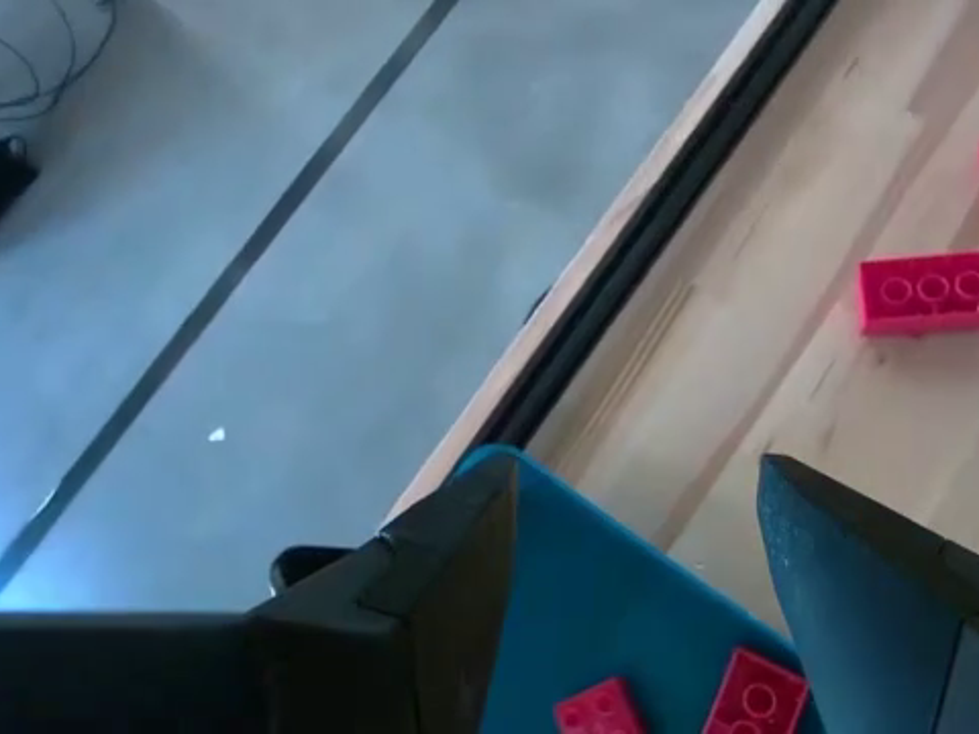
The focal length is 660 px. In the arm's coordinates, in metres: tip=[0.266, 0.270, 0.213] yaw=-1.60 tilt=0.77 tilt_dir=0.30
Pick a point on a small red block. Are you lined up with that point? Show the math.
Small red block: at (600, 700)
Spot straight below the gripper: (760, 576)
Gap right in the image ≈ -0.075 m
Gap up in the image ≈ -0.053 m
Image right, in the arm's axes = (cos(yaw), sin(yaw)) = (cos(-1.60), sin(-1.60)) = (-0.029, -1.000)
Image up, in the arm's axes = (-sin(yaw), cos(yaw)) = (1.000, -0.029)
Move = gap right × image right + gap up × image up = -0.075 × (-0.029, -1.000) + (-0.053) × (1.000, -0.029) = (-0.051, 0.077) m
Goal = tip + move = (0.266, 0.270) + (-0.051, 0.077) = (0.215, 0.347) m
Distance to move = √((-0.051)² + 0.077²) = 0.092 m
Lined up (within 0.02 m)? 0.092 ≥ 0.02, so no
